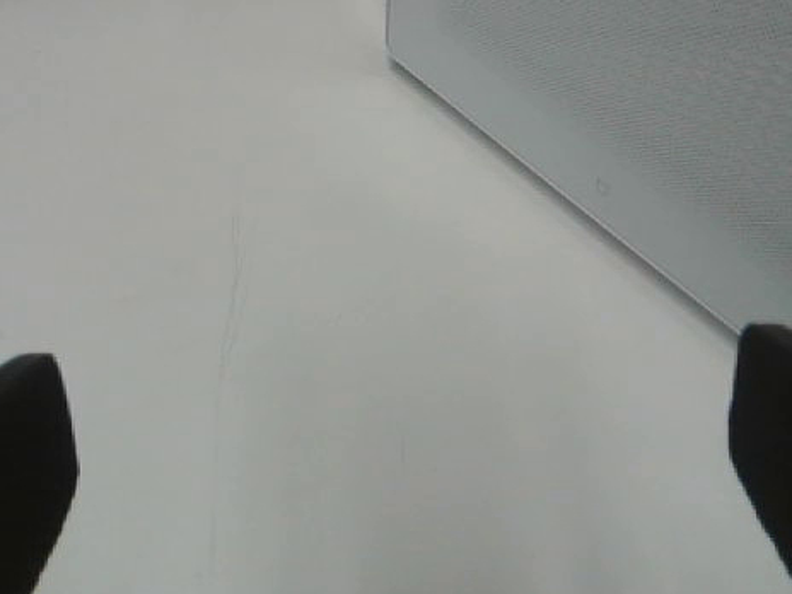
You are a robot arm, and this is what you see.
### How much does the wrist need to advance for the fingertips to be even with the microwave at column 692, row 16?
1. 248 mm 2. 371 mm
1

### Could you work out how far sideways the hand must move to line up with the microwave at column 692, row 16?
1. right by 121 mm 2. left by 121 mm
1

